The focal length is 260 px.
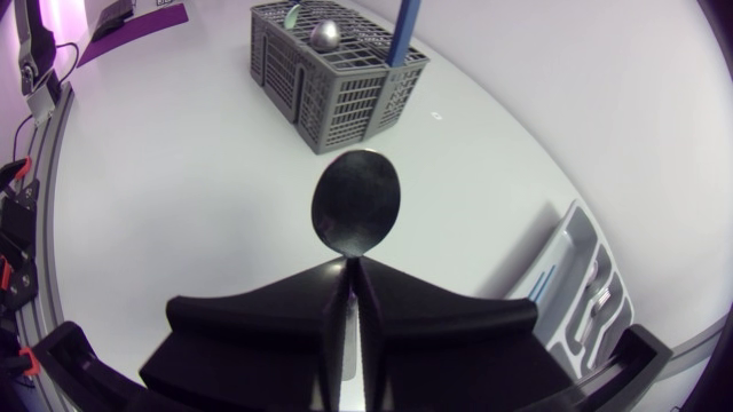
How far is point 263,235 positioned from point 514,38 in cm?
64.7

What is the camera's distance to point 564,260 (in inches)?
12.59

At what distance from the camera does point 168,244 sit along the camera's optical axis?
20.4 cm

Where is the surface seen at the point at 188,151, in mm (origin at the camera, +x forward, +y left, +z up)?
(266, 203, 50)

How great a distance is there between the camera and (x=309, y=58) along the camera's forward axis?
22.6cm

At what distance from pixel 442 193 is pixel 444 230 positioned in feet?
0.176

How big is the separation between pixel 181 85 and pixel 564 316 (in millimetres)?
632

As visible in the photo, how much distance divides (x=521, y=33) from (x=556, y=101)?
175mm

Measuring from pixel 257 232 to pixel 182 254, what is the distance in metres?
0.080

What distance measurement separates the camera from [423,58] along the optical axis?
0.902 feet

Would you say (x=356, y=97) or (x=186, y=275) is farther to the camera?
(x=356, y=97)

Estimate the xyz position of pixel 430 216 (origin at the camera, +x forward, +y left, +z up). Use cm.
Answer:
(30.0, -8.8, -2.9)

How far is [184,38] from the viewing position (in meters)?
0.410

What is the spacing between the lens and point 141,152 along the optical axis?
24.5 centimetres

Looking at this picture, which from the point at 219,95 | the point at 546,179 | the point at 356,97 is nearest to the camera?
the point at 356,97

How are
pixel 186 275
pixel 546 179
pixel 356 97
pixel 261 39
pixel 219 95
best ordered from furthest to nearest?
1. pixel 546 179
2. pixel 219 95
3. pixel 261 39
4. pixel 356 97
5. pixel 186 275

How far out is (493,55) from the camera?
516 mm

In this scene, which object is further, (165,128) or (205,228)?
(165,128)

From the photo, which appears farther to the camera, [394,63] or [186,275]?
[394,63]

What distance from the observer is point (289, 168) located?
0.948 feet

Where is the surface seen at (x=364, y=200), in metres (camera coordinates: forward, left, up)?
(0.085, -0.003, -0.003)

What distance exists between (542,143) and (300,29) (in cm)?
58.5

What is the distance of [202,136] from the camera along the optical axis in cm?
28.2
